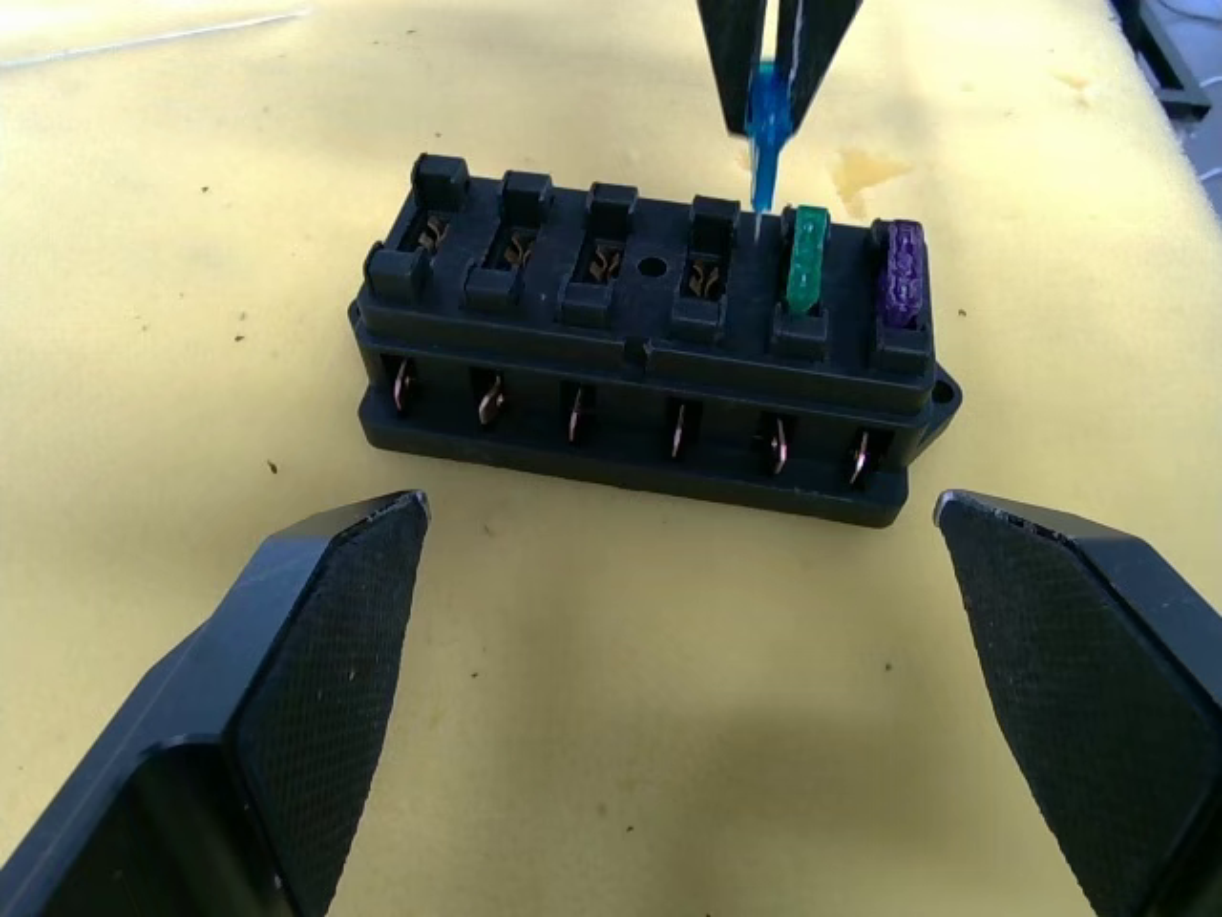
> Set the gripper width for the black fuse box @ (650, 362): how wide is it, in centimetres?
5
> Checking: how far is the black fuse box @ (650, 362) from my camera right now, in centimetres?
12
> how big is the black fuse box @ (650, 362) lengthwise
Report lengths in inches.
4
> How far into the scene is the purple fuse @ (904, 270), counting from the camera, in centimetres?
12
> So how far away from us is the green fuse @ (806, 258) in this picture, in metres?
0.12
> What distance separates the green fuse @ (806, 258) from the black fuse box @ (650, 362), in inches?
1
